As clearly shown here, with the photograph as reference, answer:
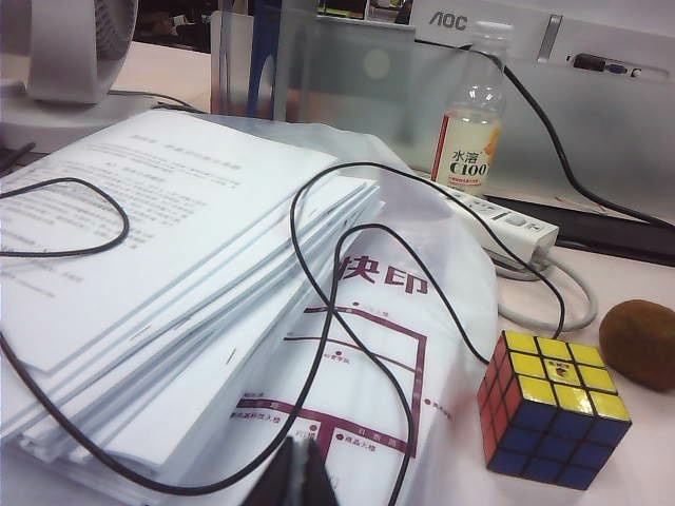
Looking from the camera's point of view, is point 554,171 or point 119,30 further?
point 554,171

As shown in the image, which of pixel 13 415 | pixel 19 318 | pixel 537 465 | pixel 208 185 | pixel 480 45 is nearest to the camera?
pixel 13 415

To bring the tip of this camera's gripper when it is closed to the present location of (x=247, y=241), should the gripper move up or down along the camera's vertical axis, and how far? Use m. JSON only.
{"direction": "up", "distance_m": 0.045}

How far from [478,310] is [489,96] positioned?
265mm

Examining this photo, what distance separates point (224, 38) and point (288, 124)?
11.6 cm

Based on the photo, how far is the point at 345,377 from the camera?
0.27 m

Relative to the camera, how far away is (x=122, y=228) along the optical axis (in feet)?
0.93

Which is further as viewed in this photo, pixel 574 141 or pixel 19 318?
pixel 574 141

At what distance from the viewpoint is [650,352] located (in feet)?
1.08

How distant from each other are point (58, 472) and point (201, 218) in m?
0.16

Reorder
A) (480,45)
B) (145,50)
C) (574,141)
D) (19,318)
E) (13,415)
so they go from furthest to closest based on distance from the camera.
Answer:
1. (145,50)
2. (574,141)
3. (480,45)
4. (19,318)
5. (13,415)

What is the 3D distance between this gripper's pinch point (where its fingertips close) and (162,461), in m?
0.11

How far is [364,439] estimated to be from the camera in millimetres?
241

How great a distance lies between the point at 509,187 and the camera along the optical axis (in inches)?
25.95

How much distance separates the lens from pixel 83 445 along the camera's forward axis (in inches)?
6.69

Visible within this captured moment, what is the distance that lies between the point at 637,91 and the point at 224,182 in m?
0.52

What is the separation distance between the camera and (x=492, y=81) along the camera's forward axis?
50.9cm

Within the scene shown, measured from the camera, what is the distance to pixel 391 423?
25.4 centimetres

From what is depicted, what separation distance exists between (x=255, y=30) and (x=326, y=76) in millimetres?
165

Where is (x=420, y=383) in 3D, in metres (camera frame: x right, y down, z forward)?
(0.044, 0.077, 0.285)

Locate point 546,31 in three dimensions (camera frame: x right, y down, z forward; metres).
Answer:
(0.296, -0.331, 0.713)

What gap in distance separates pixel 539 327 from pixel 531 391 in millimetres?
160

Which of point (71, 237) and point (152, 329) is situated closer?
point (152, 329)

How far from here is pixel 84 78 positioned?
1.683ft

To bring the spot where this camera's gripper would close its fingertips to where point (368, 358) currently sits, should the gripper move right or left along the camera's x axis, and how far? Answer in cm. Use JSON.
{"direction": "right", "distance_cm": 2.2}

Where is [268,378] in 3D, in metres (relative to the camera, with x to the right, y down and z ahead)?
(-0.043, 0.068, 0.262)

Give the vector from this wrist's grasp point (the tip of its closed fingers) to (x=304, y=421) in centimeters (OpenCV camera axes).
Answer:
(-1.2, 4.6, 14.7)
